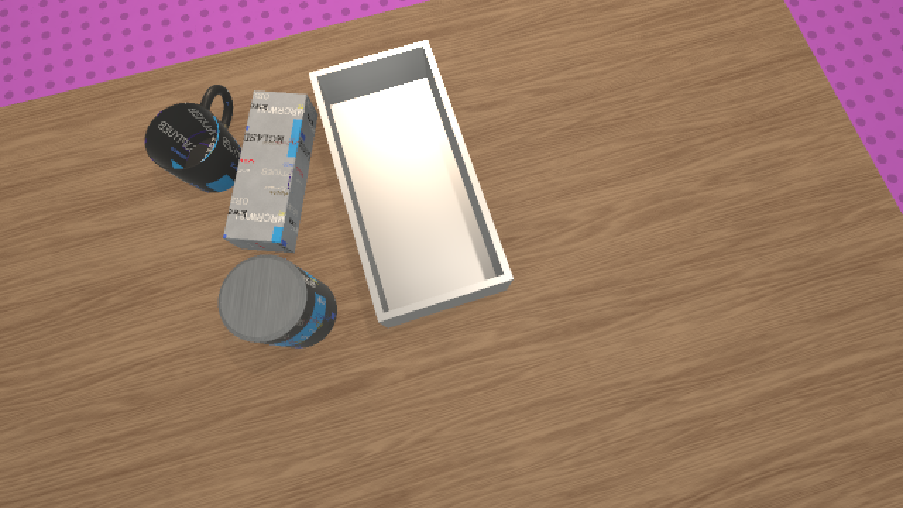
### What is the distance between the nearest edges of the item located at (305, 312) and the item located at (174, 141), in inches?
~5.1 in

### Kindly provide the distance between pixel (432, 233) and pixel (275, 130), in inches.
~7.9 in

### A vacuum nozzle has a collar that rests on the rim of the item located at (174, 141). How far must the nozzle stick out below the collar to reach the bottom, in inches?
~2.5 in

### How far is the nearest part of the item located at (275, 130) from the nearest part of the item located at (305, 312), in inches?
~1.2 in

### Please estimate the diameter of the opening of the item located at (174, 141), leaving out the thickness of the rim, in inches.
~2.8 in

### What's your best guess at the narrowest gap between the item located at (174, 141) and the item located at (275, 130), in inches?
~0.4 in

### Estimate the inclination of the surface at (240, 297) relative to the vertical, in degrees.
~90°

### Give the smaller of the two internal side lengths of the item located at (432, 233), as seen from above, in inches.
~4.6 in

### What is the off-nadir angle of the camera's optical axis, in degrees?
~14°

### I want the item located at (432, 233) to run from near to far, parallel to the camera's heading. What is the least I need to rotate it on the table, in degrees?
~15°

